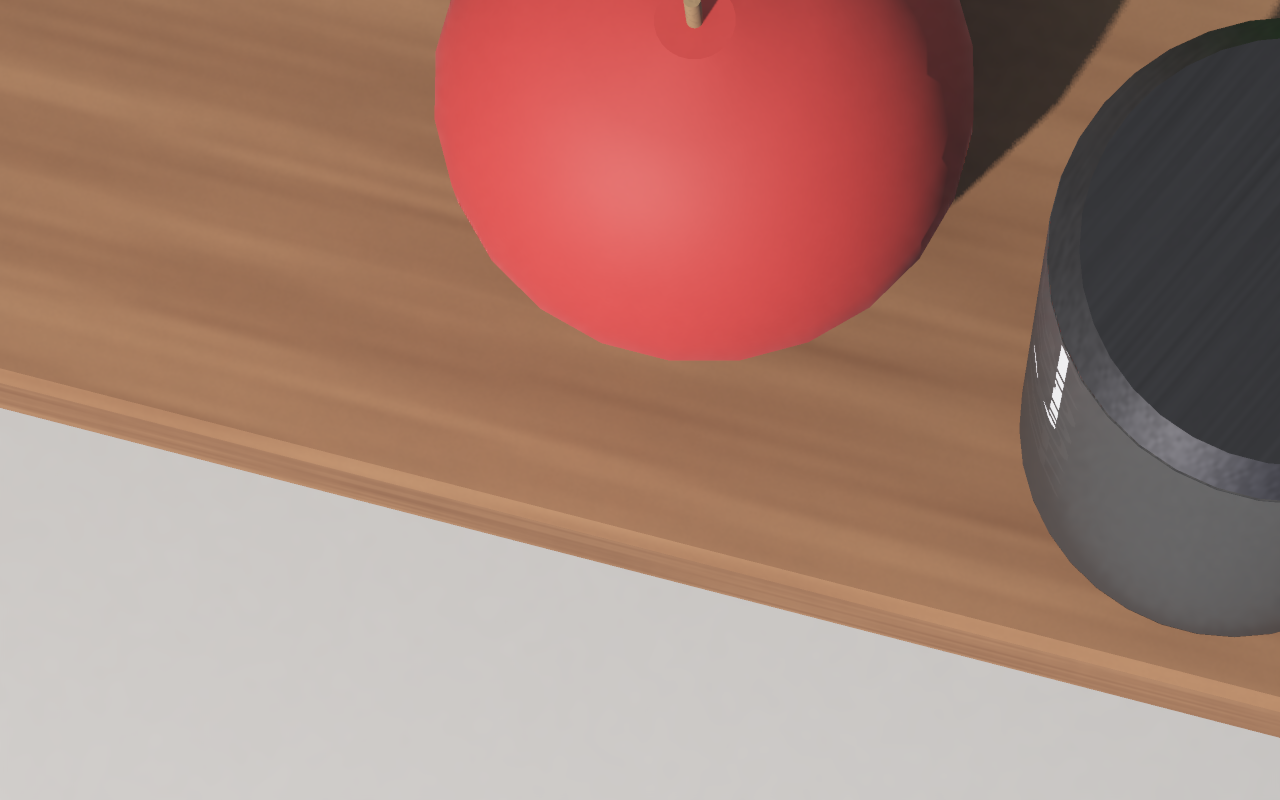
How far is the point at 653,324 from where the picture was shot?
65.7 cm

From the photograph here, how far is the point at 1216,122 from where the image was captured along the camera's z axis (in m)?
0.58

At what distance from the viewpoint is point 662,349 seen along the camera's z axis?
66.5 cm

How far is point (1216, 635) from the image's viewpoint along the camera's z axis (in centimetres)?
68.8

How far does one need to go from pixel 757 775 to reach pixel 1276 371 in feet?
3.05

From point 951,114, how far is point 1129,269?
0.08 meters

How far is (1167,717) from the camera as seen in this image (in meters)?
1.49

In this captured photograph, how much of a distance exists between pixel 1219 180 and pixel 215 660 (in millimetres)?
965

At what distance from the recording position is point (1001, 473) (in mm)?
699

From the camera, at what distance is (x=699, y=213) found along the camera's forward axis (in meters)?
0.64

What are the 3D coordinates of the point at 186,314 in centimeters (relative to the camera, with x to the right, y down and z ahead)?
(-7.3, -1.4, 71.1)

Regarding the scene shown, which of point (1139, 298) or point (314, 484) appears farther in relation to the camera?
point (314, 484)

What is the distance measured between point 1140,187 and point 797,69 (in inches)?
2.88

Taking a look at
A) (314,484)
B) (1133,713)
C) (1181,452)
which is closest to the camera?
(1181,452)

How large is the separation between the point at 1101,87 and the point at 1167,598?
93 mm

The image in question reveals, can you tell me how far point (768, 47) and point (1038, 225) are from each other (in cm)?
8.6

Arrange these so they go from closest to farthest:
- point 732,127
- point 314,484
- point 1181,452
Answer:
point 1181,452
point 732,127
point 314,484

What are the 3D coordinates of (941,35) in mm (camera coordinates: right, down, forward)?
(45, -54, 655)

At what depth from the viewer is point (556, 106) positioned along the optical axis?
642 millimetres

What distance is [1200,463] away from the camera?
0.58m

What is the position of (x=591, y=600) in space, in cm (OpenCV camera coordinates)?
(-1.7, 6.9, 151.1)

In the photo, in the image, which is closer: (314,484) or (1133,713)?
(314,484)

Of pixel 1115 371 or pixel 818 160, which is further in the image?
pixel 818 160
